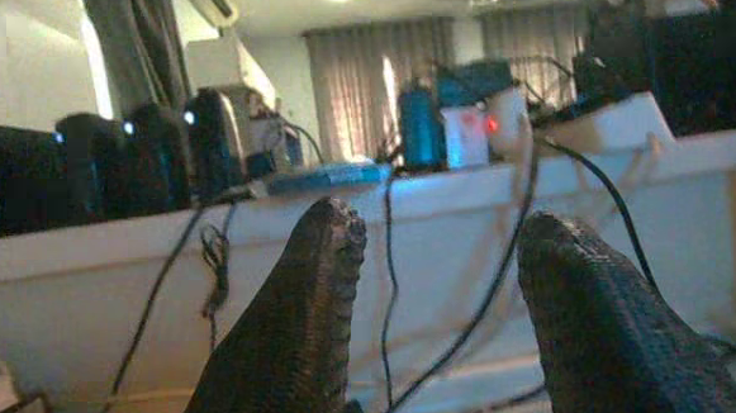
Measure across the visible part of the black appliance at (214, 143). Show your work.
True span ≈ 5.4 cm
Edge pixels: (192, 147), (243, 140)
Span in the image = √((243 - 192)² + (147 - 140)²) = 51 px
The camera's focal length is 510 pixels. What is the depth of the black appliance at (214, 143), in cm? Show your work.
Distance = focal length × true span / span in the image = 510 × 5.4 / 51 = 54.0 cm
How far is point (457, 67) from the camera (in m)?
0.545
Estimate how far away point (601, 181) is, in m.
0.482
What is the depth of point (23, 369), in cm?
46.0
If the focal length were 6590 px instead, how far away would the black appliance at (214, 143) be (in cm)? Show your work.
Distance = focal length × true span / span in the image = 6590 × 5.4 / 51 = 697.8 cm
